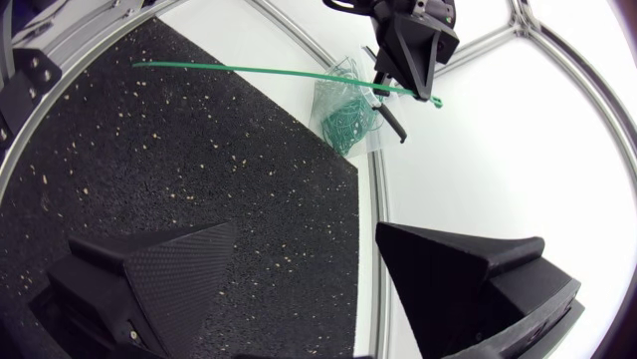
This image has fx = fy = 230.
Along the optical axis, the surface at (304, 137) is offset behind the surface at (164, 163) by 22.9cm.
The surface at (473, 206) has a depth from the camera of 42.4cm.
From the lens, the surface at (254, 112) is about 38.5cm away.
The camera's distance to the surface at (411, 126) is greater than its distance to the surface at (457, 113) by 12.0cm.
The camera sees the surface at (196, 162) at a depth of 27.2cm.
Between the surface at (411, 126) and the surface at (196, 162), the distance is 65.4cm.
